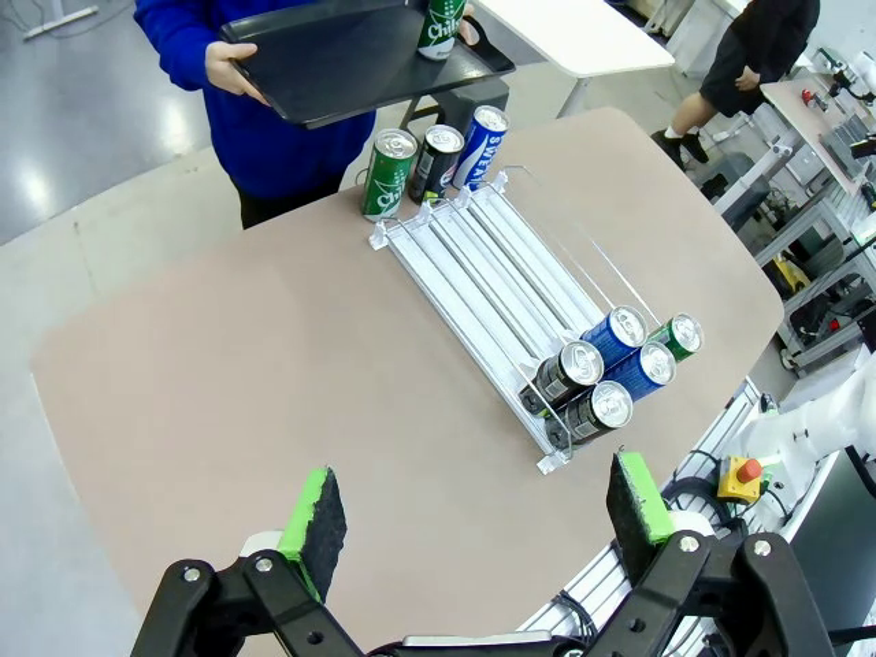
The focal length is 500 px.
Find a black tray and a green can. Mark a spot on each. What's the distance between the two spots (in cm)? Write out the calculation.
Black tray: at (336, 60), depth ≈ 58.5 cm
Green can: at (393, 151), depth ≈ 56.2 cm
Offset in the image plane ≈ 17.0 cm
Depth offset = 58.5 - 56.2 = 2.3 cm
Total distance = √(offset in the image plane² + depth offset²) = √(17.0² + 2.3²) = 17.2 cm
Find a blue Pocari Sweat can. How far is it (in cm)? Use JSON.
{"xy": [643, 372], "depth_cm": 51.2}
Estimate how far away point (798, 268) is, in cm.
208.6
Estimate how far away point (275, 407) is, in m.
0.531
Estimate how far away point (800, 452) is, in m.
0.731
